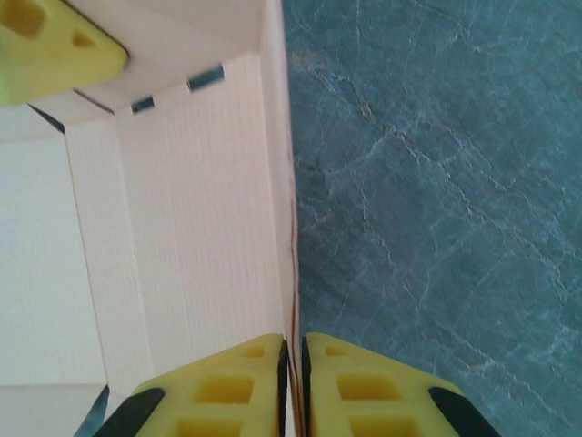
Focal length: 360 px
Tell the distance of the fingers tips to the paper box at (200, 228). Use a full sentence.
Distance from the claw tips to the paper box at (200, 228) is estimated at 81 millimetres.
